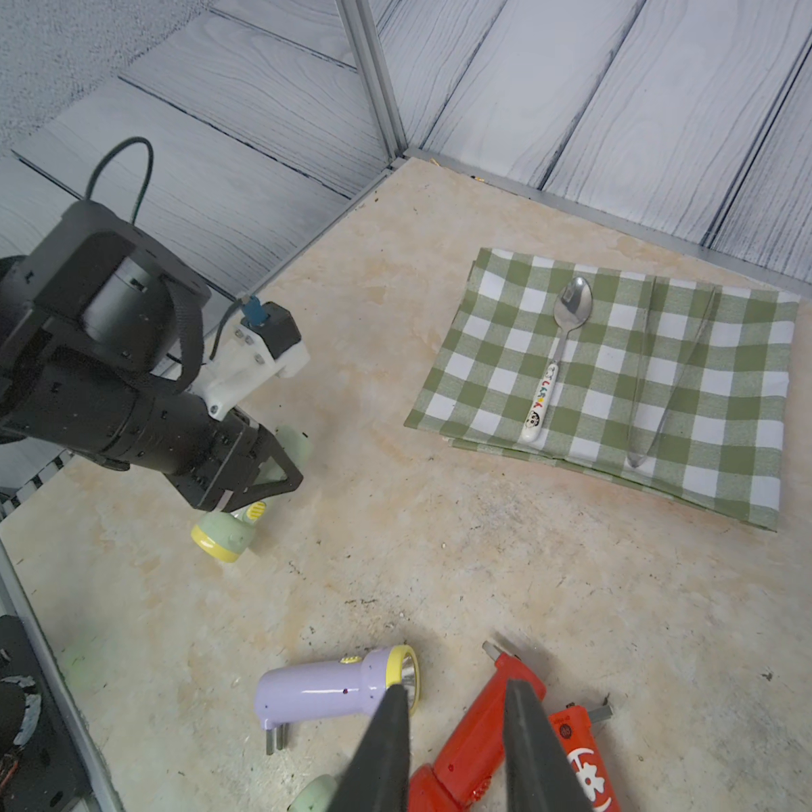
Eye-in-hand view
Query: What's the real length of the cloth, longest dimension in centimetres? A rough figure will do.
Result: 31 centimeters
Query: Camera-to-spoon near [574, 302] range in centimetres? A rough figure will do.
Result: 45 centimeters
